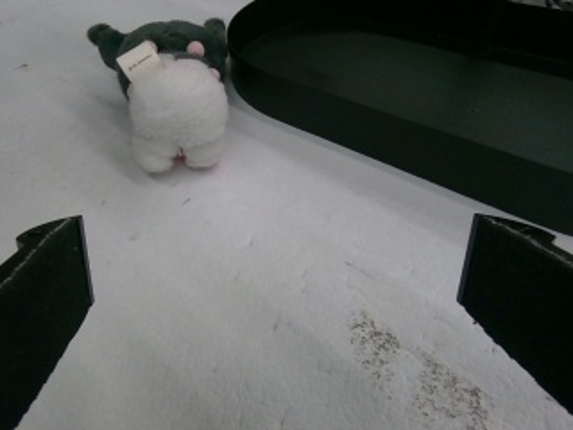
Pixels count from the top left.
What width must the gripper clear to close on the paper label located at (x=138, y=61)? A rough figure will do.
17 mm.
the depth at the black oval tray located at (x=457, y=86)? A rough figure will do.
247 mm.
